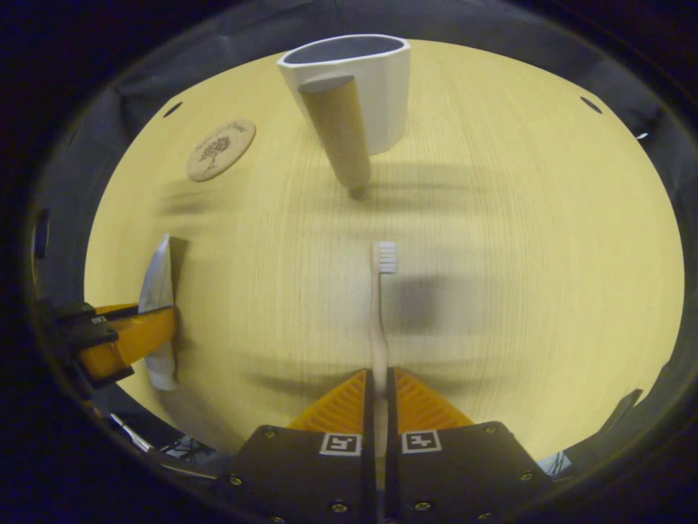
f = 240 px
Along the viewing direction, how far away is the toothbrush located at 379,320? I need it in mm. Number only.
141
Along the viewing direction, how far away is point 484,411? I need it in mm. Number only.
116
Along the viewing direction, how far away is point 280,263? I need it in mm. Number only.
160
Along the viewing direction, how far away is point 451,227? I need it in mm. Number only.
144
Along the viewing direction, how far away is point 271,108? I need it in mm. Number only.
198
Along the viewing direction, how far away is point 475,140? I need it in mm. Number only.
152
